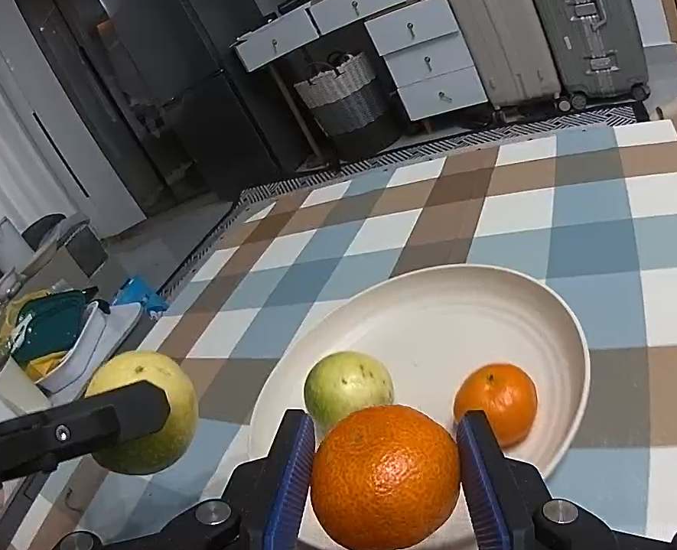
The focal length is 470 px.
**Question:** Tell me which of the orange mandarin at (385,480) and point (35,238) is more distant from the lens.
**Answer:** Point (35,238) is the farther one.

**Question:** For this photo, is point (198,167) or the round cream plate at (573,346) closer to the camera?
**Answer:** The round cream plate at (573,346).

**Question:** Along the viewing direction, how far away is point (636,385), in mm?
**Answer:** 204 mm.

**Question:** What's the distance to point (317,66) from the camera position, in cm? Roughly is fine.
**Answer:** Depth: 206 cm.

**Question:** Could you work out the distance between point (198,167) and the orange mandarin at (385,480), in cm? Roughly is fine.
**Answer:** It comes to 271 cm.

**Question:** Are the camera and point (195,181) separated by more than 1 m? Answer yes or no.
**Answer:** yes

